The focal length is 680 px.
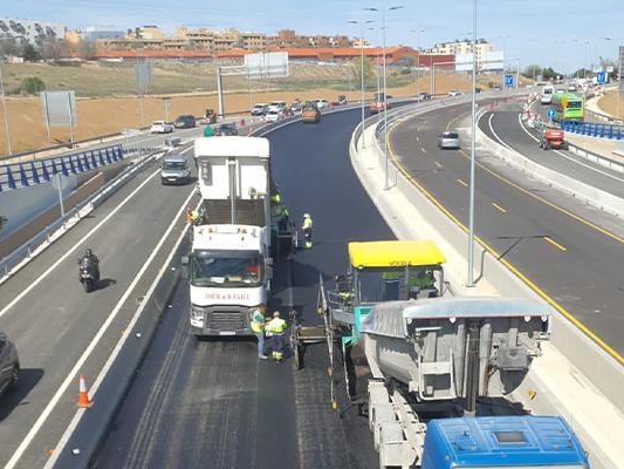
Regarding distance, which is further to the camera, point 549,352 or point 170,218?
point 170,218

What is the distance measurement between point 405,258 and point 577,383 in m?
4.78

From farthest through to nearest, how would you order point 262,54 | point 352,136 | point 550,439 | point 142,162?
point 262,54
point 352,136
point 142,162
point 550,439

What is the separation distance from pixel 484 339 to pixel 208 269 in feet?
29.6

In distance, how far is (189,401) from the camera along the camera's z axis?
14.8 meters

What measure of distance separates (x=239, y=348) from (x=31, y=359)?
5.22 meters

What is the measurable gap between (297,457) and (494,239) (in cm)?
1900

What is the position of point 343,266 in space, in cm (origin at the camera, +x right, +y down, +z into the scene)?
(119, 121, 2578)

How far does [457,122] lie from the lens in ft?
257

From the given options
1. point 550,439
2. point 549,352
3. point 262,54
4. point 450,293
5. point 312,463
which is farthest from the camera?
point 262,54

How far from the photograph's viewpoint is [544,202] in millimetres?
37772

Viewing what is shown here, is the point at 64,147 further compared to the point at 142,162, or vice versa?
the point at 64,147

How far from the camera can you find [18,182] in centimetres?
3451

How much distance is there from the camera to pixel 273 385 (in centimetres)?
1562

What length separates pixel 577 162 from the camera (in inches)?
2071

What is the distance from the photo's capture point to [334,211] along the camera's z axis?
115ft

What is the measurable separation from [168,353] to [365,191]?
25144 millimetres

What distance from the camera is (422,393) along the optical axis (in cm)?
1098

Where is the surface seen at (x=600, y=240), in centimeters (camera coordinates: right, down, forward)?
(1240, 28, 2917)

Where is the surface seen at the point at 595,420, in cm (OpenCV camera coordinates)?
(564, 370, 1350)

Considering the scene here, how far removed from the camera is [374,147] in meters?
54.2

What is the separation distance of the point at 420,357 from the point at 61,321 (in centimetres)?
1309
